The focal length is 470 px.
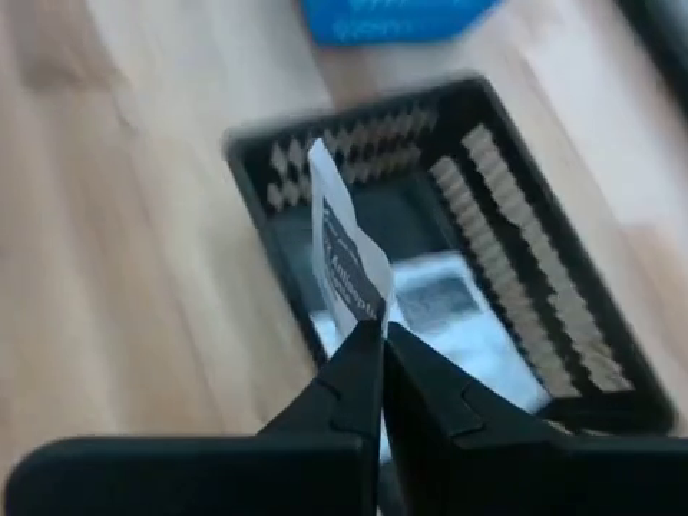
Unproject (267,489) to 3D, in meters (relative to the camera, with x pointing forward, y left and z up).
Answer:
(0.036, 0.006, -0.018)

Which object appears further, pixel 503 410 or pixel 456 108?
pixel 456 108

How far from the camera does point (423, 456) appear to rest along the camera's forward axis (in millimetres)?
71

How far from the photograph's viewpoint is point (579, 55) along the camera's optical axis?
0.295 metres

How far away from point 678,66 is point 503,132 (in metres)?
0.200

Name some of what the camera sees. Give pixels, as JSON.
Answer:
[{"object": "black basket", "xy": [551, 300]}, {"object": "packet", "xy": [347, 258]}]

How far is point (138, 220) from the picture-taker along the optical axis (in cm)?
19.2

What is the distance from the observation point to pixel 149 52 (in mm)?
216

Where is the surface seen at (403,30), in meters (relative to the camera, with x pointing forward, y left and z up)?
(0.240, -0.031, 0.118)

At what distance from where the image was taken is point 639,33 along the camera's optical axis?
0.309 meters

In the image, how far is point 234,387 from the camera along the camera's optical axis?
18.2 centimetres

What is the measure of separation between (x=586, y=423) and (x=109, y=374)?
0.596ft

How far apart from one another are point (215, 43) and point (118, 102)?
0.186ft

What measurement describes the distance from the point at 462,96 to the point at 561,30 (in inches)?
6.50

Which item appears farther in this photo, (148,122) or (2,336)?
(148,122)

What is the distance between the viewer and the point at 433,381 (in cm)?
7.4

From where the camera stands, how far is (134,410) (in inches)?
6.71

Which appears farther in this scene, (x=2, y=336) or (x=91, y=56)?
(x=91, y=56)
